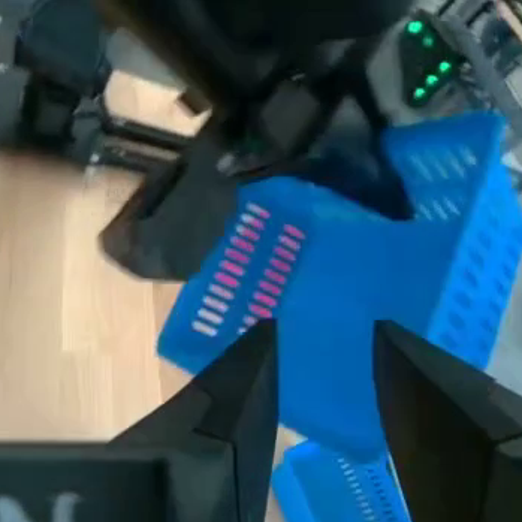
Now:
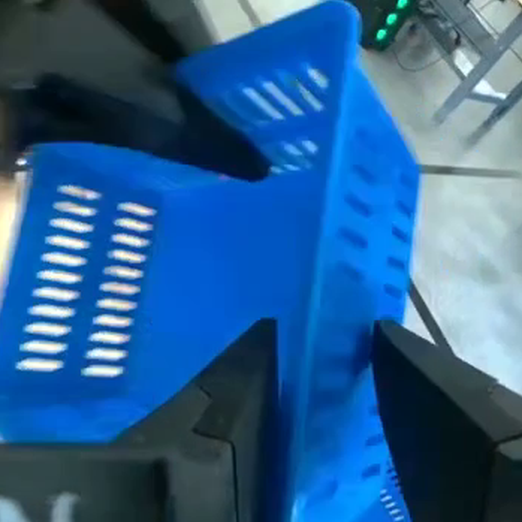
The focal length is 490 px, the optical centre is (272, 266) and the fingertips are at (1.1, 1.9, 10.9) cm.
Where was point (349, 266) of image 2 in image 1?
[456, 314]
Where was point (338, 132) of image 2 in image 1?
[478, 199]
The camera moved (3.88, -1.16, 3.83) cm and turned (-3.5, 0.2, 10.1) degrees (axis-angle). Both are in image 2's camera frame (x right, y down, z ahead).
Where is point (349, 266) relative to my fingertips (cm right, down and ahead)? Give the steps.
Match in image 1: (456, 314)
Lens distortion: small
Corrected for the turn = (456, 314) rotated by (3.5, -0.2, -10.1) degrees = (457, 251)
Shift in x = 457 − 349 = 108 px
Pixels from centre = 457 − 272 = 185 px
Depth = (focal length × move right − pixels from centre × move ahead) ÷ shift = (490 × 3.88 − 185 × 3.83) ÷ 108 = (1901.2 − 708.55) ÷ 108 = 1192.65 ÷ 108 = 11.0 cm
Right of the camera = (x − centre x) × depth ÷ focal length = (349 − 272) × 11.0 ÷ 490 = 1.7 cm
Down from the camera = (y − centre y) × depth ÷ focal length = (266 − 266) × 11.0 ÷ 490 = 0.0 cm
Offset = (right, down, depth) − fingertips = (1.7, 0.0, 11.0) − (1.1, 1.9, 10.9) = (0.6, -1.9, 0.1) cm
Is that point where the fingertips would close? maybe
